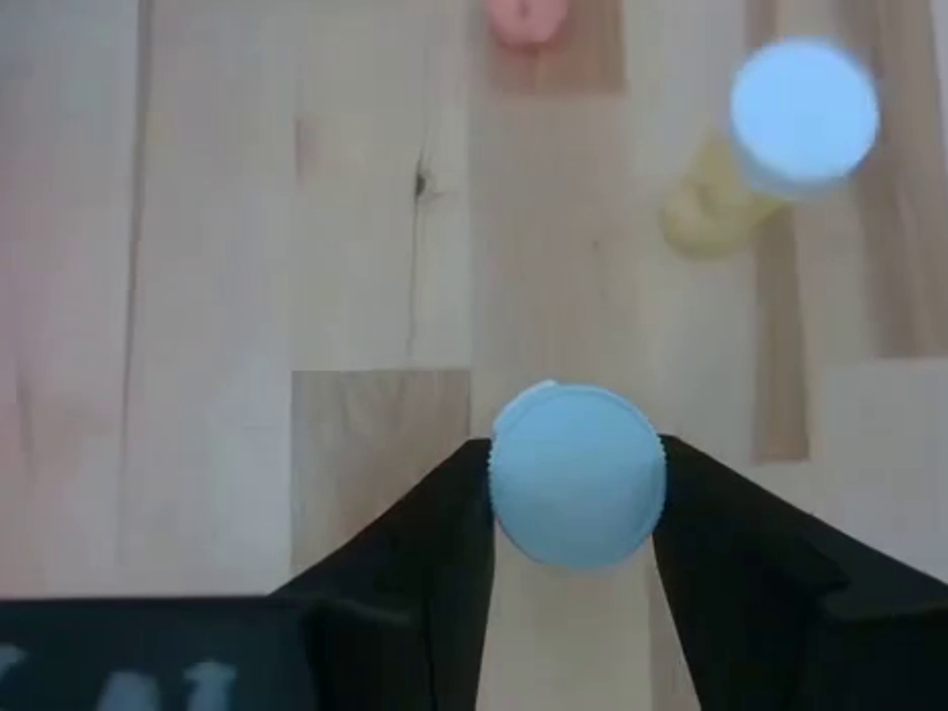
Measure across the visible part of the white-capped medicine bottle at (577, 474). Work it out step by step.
Real size: about 2.8 cm
Edges: (577, 383), (577, 568)
Apparent size = 568 - 383 = 185 px
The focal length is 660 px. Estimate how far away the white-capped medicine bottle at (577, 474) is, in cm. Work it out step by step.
Depth = focal length * real size / apparent size = 660 * 2.8 / 185 = 10.0 cm
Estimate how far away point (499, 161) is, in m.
0.176
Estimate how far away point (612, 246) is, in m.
0.174
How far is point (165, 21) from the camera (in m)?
0.178
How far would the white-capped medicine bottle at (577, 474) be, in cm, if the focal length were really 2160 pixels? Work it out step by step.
Depth = focal length * real size / apparent size = 2160 * 2.8 / 185 = 32.7 cm
